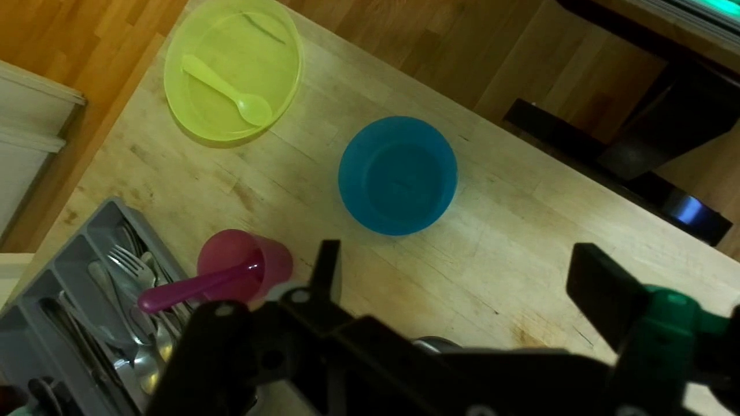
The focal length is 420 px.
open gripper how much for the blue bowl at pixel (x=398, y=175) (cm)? 12.0cm
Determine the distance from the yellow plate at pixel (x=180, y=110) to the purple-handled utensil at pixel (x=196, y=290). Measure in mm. 249mm
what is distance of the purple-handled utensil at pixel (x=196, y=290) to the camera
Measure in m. 0.406m
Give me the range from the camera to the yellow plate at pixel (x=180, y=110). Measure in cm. 53.1cm
